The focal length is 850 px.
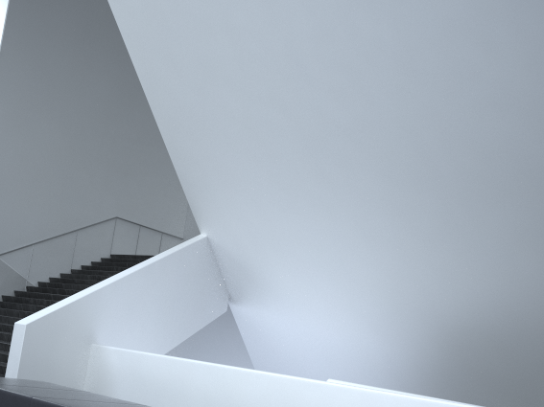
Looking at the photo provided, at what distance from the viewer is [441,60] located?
9.88 m

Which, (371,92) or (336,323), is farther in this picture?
(336,323)

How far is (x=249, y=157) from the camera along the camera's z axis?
14786 mm

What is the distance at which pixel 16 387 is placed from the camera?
30.7 ft

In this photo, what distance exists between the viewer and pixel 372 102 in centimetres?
1131

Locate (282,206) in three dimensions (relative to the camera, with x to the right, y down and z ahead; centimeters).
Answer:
(19, 6, 1507)

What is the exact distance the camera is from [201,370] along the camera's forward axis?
12.4 metres

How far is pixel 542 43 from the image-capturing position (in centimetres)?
867

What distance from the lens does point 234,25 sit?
1254 cm

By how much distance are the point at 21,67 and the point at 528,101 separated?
15.4 m

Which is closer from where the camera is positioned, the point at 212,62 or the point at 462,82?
the point at 462,82

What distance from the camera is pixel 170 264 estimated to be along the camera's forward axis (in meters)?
17.1

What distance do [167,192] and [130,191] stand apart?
1.83 metres

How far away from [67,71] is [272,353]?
9.36m

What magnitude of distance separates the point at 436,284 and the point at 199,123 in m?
5.23

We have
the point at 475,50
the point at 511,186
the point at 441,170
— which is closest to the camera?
the point at 475,50

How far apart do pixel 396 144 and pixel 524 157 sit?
6.75 feet

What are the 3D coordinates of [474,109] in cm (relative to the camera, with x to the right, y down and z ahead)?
(236, -109, 999)

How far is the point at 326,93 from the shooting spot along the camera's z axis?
1193 centimetres

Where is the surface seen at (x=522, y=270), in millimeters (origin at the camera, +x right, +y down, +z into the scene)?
(3323, 892, 11227)

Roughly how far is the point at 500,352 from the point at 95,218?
14124 millimetres

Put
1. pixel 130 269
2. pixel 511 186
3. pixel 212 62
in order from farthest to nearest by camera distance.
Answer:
pixel 130 269 > pixel 212 62 > pixel 511 186

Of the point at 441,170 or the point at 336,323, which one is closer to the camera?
the point at 441,170
